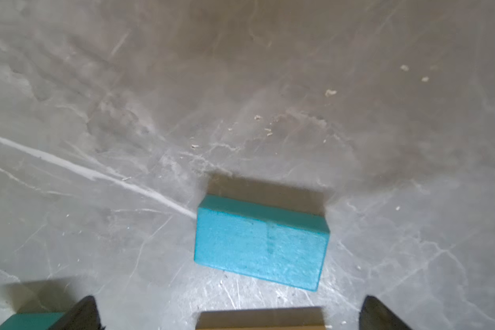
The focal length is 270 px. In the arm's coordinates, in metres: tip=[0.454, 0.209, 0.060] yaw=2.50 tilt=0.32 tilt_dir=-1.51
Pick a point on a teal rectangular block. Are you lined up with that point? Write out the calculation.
Teal rectangular block: pixel (256, 241)
Going straight down, the gripper lands at: (233, 256)
Offset right in the image ≈ 0.011 m
Offset up in the image ≈ 0.009 m
Image right, in the arm's axes = (cos(yaw), sin(yaw)) = (cos(2.50), sin(2.50)) = (-0.801, 0.598)
Image up, in the arm's axes = (-sin(yaw), cos(yaw)) = (-0.598, -0.801)
Move = offset right × image right + offset up × image up = 0.011 × (-0.801, 0.598) + 0.009 × (-0.598, -0.801) = (-0.014, -0.001) m
Target = tip + move = (0.454, 0.209) + (-0.014, -0.001) = (0.440, 0.208) m
Length of the move = √((-0.014)² + (-0.001)²) = 0.014 m
Lined up (within 0.02 m)? 0.014 < 0.02, so yes
